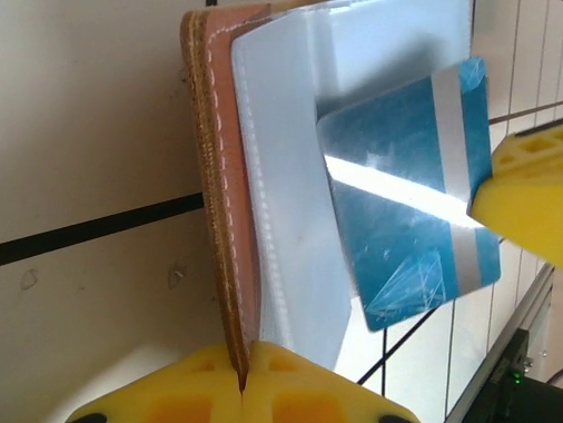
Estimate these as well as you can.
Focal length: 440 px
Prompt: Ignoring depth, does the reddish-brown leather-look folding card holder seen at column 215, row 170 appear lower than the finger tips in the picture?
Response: No

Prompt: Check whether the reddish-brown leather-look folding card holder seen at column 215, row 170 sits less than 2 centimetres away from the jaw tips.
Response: No

